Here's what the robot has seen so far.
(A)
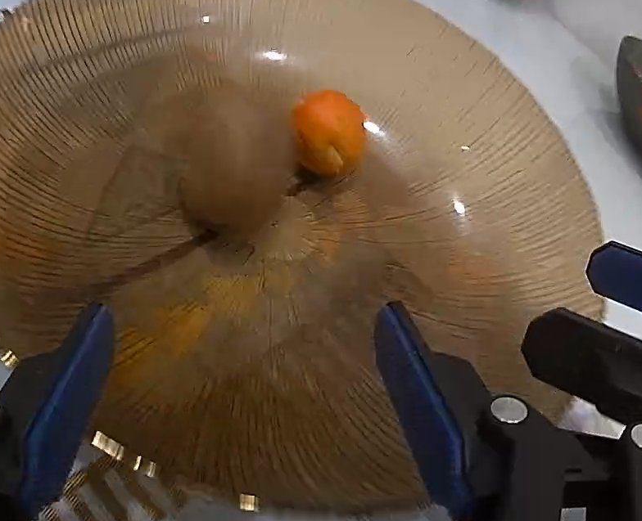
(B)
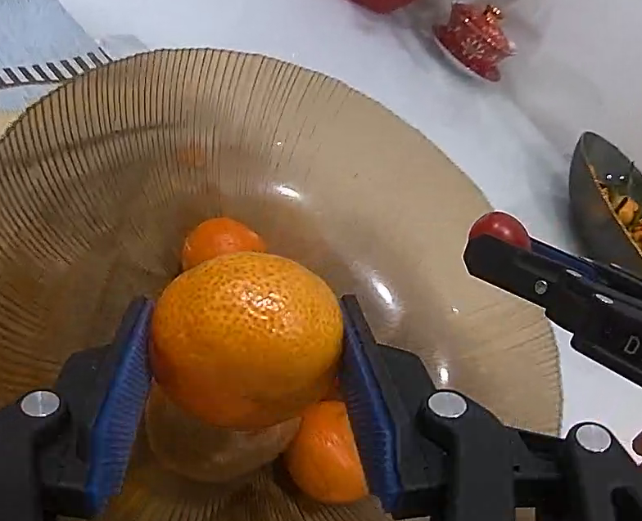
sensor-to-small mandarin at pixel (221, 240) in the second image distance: 22.3 cm
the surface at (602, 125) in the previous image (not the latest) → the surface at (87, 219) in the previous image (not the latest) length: 50.4 cm
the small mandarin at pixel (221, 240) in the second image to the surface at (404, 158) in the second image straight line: 12.5 cm
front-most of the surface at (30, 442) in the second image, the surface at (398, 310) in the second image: The surface at (30, 442) in the second image
